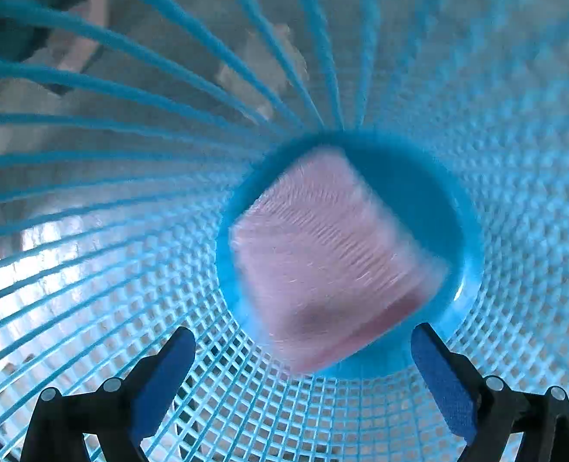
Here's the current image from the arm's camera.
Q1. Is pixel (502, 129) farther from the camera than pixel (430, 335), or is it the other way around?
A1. pixel (502, 129)

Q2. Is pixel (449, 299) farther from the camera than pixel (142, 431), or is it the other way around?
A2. pixel (449, 299)

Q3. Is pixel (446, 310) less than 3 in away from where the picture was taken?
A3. no

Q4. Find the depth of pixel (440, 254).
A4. approx. 6 in

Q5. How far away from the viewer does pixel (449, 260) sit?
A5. approx. 6 in

